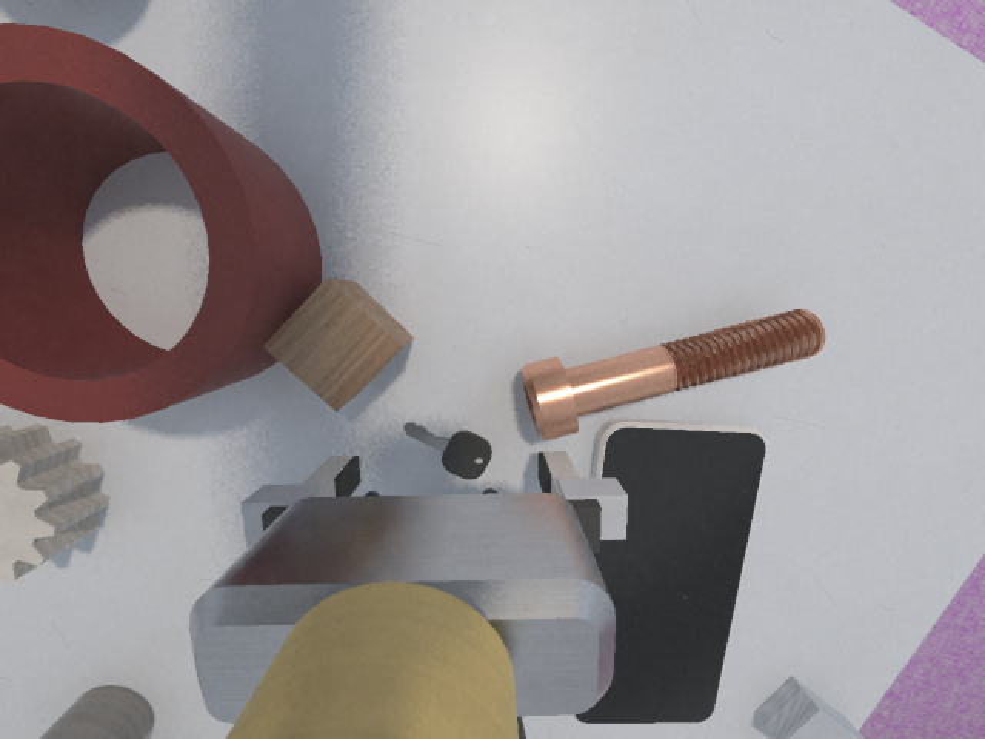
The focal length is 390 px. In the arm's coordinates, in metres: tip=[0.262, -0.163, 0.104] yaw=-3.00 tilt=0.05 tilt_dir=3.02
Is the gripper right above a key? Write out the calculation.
Key: at (456, 450)
Where the gripper would land: (450, 459)
Error right in the picture ≈ 0.003 m
Error up in the picture ≈ 0.005 m
Picture right, in the arm's axes = (cos(yaw), sin(yaw)) = (cos(-3.00), sin(-3.00)) = (-0.990, -0.141)
Picture up, in the arm's axes = (-sin(yaw), cos(yaw)) = (0.141, -0.990)
Move = error right · picture right + error up · picture up = 0.003 · (-0.990, -0.141) + 0.005 · (0.141, -0.990) = (-0.002, -0.005) m
Target = tip + move = (0.262, -0.163) + (-0.002, -0.005) = (0.260, -0.168) m
Distance to move = √((-0.002)² + (-0.005)²) = 0.005 m
Lined up (within 0.02 m)? 0.005 < 0.02, so yes
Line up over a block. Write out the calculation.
Block: at (802, 715)
Where the gripper would land: (450, 459)
Error right in the picture ≈ 0.167 m
Error up in the picture ≈ -0.134 m
Picture right, in the arm's axes = (cos(yaw), sin(yaw)) = (cos(-3.00), sin(-3.00)) = (-0.990, -0.141)
Picture up, in the arm's axes = (-sin(yaw), cos(yaw)) = (0.141, -0.990)
Move = error right · picture right + error up · picture up = 0.167 · (-0.990, -0.141) + (-0.134) · (0.141, -0.990) = (-0.184, 0.109) m
Target = tip + move = (0.262, -0.163) + (-0.184, 0.109) = (0.078, -0.054) m
Distance to move = √((-0.184)² + 0.109²) = 0.214 m
Lined up before moving (within 0.02 m)? 0.214 ≥ 0.02, so no
